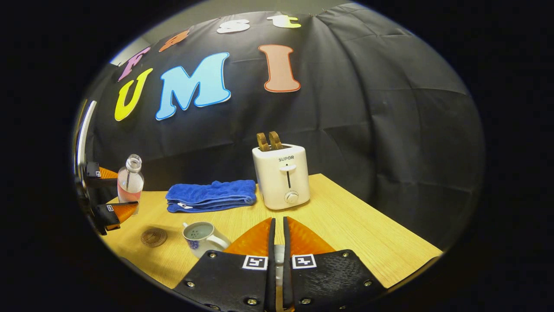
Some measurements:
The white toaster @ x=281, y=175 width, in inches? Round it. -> The white toaster @ x=281, y=175 is roughly 5 in across.
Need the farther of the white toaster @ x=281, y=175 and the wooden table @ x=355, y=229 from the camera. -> Between the white toaster @ x=281, y=175 and the wooden table @ x=355, y=229, the one lying at greater depth is the white toaster.
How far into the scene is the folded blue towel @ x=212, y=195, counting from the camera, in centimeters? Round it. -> Relative to the camera, the folded blue towel @ x=212, y=195 sits at a depth of 38 cm.
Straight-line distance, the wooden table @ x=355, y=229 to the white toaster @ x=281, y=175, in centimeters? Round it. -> Going straight from the wooden table @ x=355, y=229 to the white toaster @ x=281, y=175 covers 21 cm.
